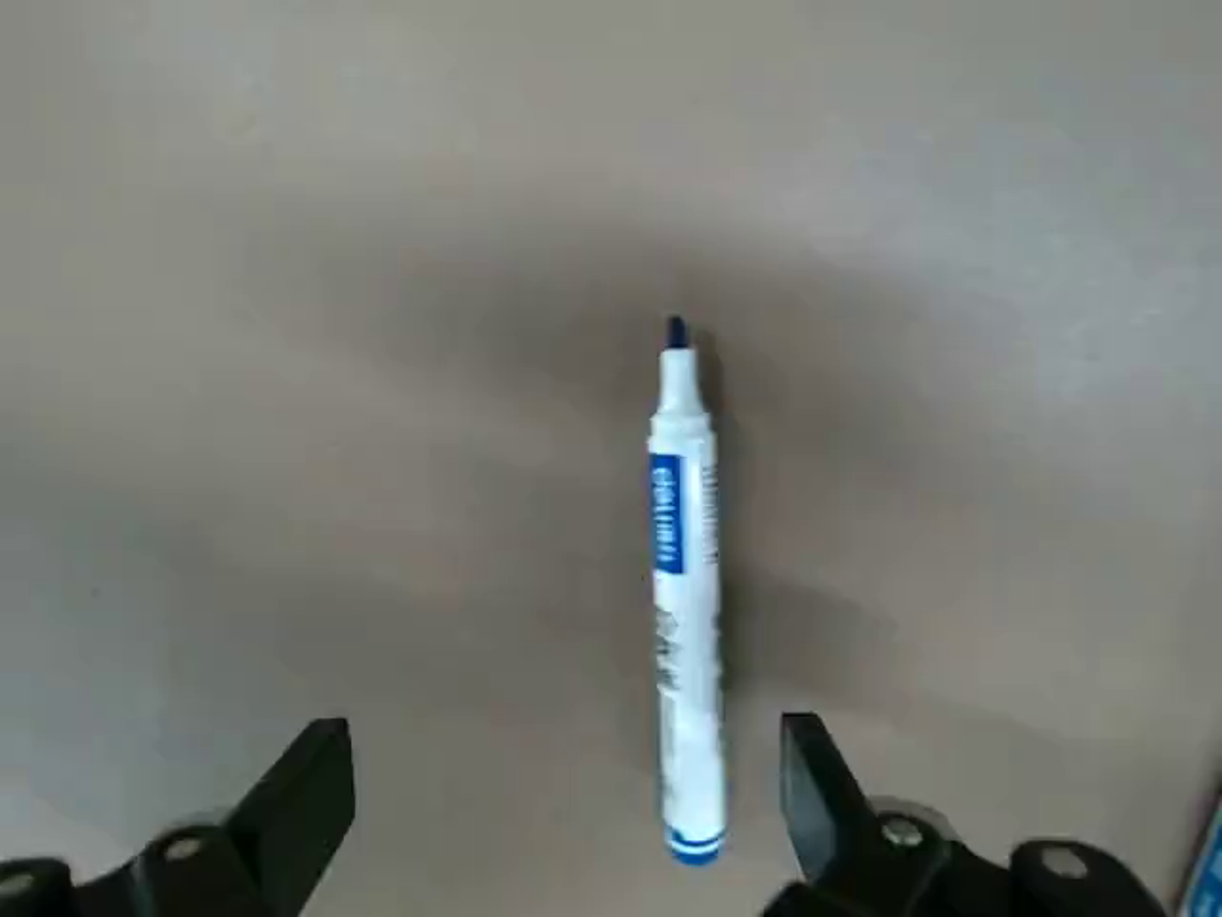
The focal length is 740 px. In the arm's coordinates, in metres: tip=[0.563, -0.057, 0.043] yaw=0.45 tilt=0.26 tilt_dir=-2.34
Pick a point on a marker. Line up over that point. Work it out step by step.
Marker: at (684, 595)
Spot straight below the gripper: (617, 642)
Gap right in the picture ≈ 0.019 m
Gap up in the picture ≈ 0.019 m
Picture right, in the arm's axes = (cos(yaw), sin(yaw)) = (cos(0.45), sin(0.45)) = (0.900, 0.435)
Picture up, in the arm's axes = (-sin(yaw), cos(yaw)) = (-0.435, 0.900)
Move = gap right × picture right + gap up × picture up = 0.019 × (0.900, 0.435) + 0.019 × (-0.435, 0.900) = (0.009, 0.025) m
Goal = tip + move = (0.563, -0.057) + (0.009, 0.025) = (0.572, -0.032) m
Distance to move = √(0.009² + 0.025²) = 0.027 m
Lined up to begin with (within 0.02 m)? 0.027 ≥ 0.02, so no
